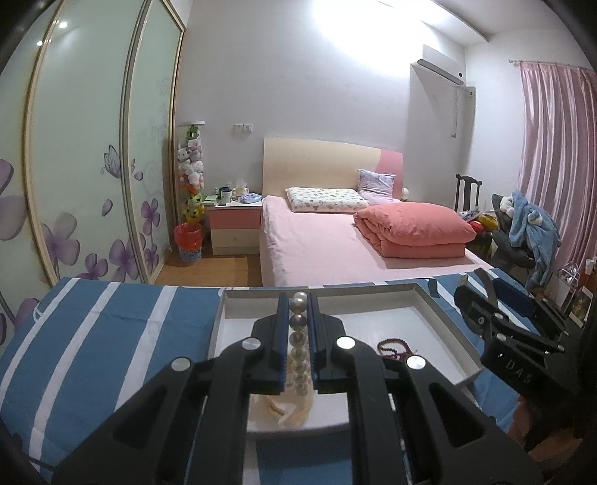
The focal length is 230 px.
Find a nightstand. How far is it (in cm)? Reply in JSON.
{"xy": [235, 223], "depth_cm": 187.5}
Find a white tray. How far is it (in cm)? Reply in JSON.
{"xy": [374, 313], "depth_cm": 33.7}
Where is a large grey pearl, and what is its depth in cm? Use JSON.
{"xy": [297, 322], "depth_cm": 11.4}
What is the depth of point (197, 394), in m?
0.062
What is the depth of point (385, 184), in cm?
214.0
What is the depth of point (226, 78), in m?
1.645
